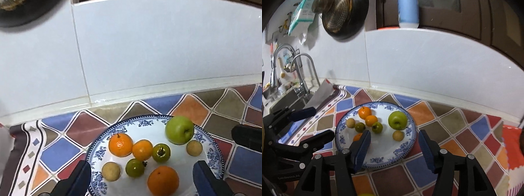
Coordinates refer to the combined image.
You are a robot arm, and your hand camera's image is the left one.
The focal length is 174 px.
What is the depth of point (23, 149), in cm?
30.6
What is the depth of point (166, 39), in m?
0.309
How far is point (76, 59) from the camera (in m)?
0.294
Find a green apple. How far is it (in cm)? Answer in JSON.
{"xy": [180, 129], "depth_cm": 27.3}
